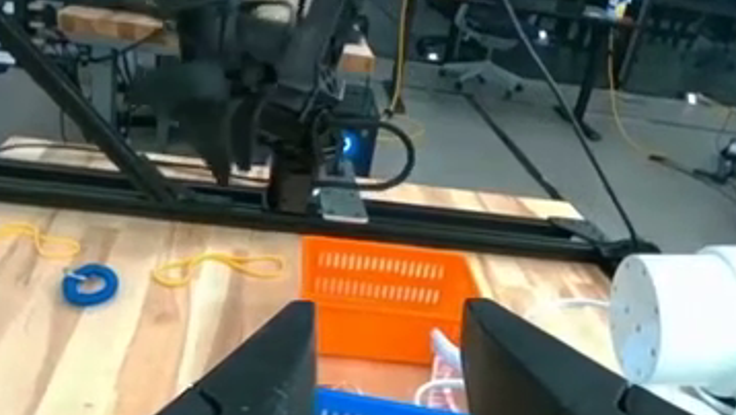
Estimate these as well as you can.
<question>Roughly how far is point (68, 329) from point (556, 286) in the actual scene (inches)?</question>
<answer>~19.1 in.</answer>
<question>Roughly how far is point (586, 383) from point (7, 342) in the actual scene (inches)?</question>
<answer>~20.1 in.</answer>
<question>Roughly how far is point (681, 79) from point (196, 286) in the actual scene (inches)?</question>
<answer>~176.4 in.</answer>
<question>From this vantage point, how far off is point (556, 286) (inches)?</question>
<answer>~28.7 in.</answer>
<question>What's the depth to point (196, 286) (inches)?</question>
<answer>~23.7 in.</answer>
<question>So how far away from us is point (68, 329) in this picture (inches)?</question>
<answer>~20.2 in.</answer>
